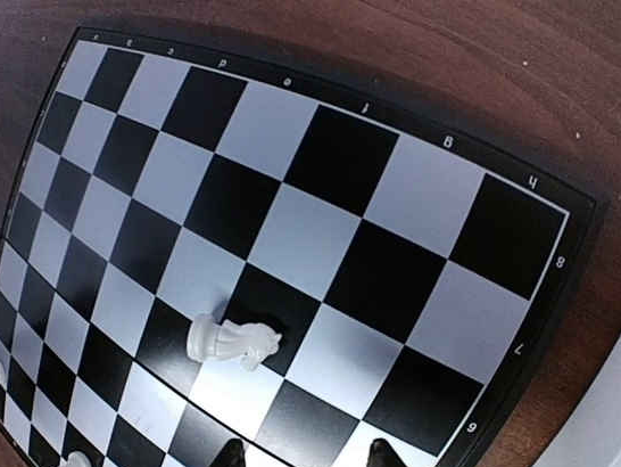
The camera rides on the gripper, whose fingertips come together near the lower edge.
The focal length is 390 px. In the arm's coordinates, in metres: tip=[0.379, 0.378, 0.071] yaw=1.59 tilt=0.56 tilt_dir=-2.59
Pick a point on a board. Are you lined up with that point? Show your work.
Board: at (197, 180)
Going straight down, the gripper lands at: (340, 412)
Error right in the picture ~ -0.054 m
Error up in the picture ~ 0.087 m
Picture right, in the arm's axes = (cos(yaw), sin(yaw)) = (cos(1.59), sin(1.59)) = (-0.019, 1.000)
Picture up, in the arm's axes = (-sin(yaw), cos(yaw)) = (-1.000, -0.019)
Move = error right * picture right + error up * picture up = -0.054 * (-0.019, 1.000) + 0.087 * (-1.000, -0.019) = (-0.086, -0.056) m
New position = tip + move = (0.379, 0.378) + (-0.086, -0.056) = (0.293, 0.322) m
Distance to move = sqrt((-0.086)**2 + (-0.056)**2) = 0.103 m
Lined up (within 0.02 m)? 0.103 >= 0.02, so no
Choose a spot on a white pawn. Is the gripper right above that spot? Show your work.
White pawn: at (79, 466)
Going straight down, the gripper lands at: (340, 412)
Error right in the picture ~ -0.139 m
Error up in the picture ~ -0.052 m
Picture right, in the arm's axes = (cos(yaw), sin(yaw)) = (cos(1.59), sin(1.59)) = (-0.019, 1.000)
Picture up, in the arm's axes = (-sin(yaw), cos(yaw)) = (-1.000, -0.019)
Move = error right * picture right + error up * picture up = -0.139 * (-0.019, 1.000) + (-0.052) * (-1.000, -0.019) = (0.055, -0.138) m
New position = tip + move = (0.379, 0.378) + (0.055, -0.138) = (0.434, 0.240) m
Distance to move = sqrt(0.055**2 + (-0.138)**2) = 0.149 m
Lined up (within 0.02 m)? 0.149 >= 0.02, so no
